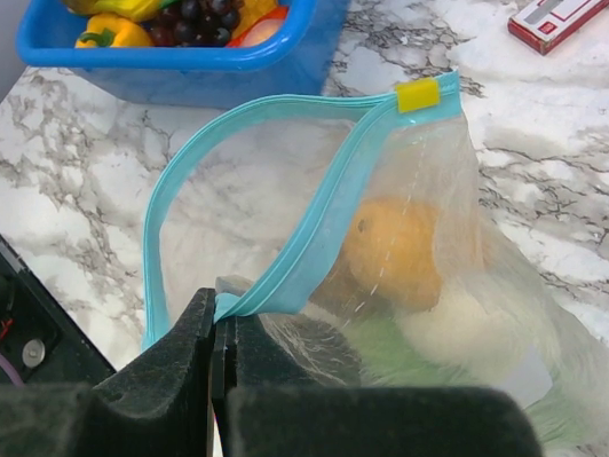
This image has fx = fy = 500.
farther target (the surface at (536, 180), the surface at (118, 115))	the surface at (118, 115)
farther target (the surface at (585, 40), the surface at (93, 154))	the surface at (93, 154)
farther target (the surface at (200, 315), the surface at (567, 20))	the surface at (567, 20)
